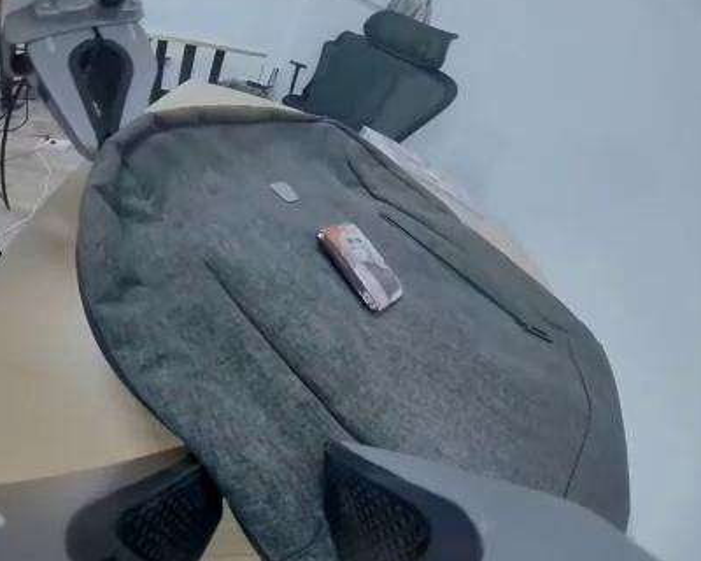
sensor-to-point at (240,335) distance:
10.8cm
measured distance the point at (430,141) to the point at (332,139):
125.6cm
camera range to the point at (230,383):
9.5cm
camera-to-point at (332,139) distance:
28.2cm
the point at (381,107) depth:
86.8cm
the point at (430,141) camera depth:
132.5cm
the point at (449,395) depth value:
14.4cm
the point at (354,220) depth from viewpoint:
20.5cm
